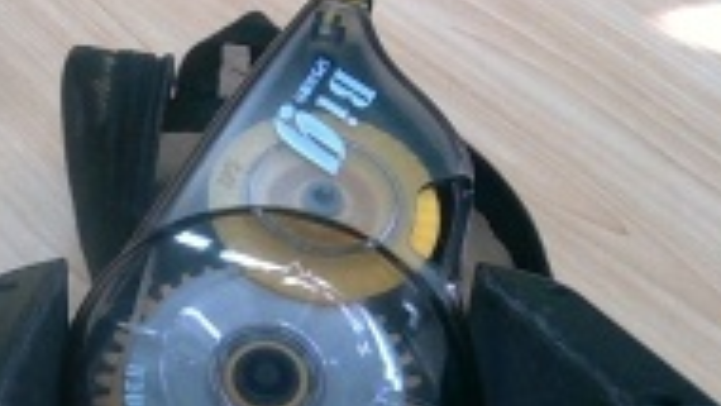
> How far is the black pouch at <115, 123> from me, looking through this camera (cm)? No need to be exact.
19 cm
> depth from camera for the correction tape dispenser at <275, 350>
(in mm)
89 mm
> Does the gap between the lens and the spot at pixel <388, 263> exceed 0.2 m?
nope
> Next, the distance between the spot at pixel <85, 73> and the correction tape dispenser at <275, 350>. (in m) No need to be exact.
0.14 m
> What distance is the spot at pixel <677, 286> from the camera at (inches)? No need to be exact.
12 in
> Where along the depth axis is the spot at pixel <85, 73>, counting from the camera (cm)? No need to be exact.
20 cm
